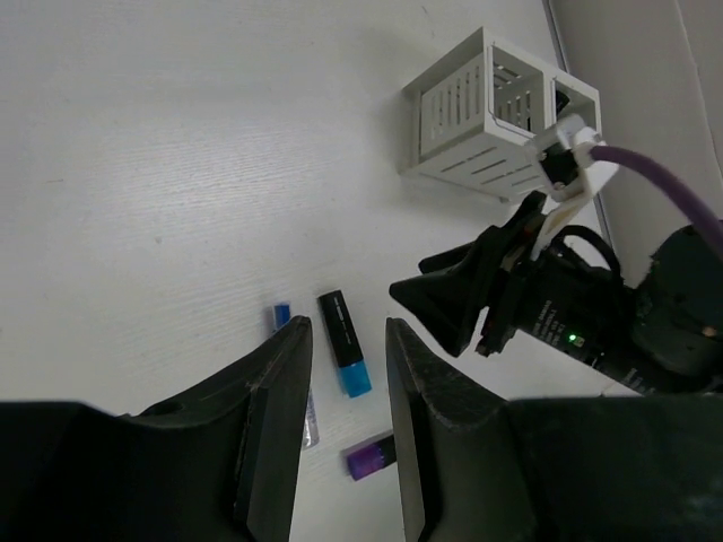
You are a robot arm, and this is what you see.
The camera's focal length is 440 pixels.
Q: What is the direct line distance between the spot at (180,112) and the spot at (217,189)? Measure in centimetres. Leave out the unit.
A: 7.2
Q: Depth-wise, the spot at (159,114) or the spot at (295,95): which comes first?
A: spot at (159,114)
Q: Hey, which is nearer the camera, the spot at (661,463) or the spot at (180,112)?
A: spot at (661,463)
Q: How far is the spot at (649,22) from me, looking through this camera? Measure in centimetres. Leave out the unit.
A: 64.0
